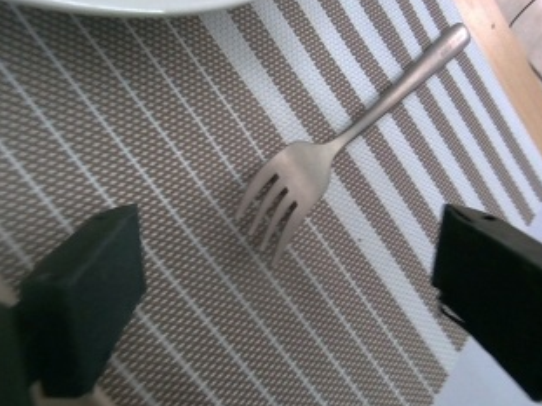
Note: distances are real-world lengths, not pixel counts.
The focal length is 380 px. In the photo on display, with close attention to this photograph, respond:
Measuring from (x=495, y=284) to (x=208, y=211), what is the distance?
0.253 feet

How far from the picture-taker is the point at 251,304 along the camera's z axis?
0.12 metres

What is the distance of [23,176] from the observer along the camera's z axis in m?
0.09

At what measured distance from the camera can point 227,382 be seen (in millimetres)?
113

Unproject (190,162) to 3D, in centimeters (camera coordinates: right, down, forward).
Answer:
(-2.5, -1.2, 11.7)

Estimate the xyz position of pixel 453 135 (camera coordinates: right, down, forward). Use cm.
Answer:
(9.0, -3.3, 19.0)

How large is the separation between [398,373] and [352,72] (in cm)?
12.2

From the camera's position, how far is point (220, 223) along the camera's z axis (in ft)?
0.39

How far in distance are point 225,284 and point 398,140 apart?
0.10 m

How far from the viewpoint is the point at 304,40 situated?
0.15m

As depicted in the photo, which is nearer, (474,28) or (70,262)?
(70,262)

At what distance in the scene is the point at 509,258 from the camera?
0.08 meters

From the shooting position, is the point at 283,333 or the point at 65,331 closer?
the point at 65,331

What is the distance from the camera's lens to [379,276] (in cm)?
15.0

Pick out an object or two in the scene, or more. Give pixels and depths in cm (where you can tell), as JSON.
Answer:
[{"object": "plate", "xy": [121, 4]}, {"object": "fork", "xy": [338, 142], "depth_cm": 14.6}, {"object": "placemat", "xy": [101, 152], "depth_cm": 10.4}, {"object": "table", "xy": [532, 91], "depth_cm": 28.2}]

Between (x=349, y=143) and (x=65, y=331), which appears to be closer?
(x=65, y=331)

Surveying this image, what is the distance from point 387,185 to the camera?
0.525 feet

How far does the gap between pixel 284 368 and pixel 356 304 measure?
0.04 metres
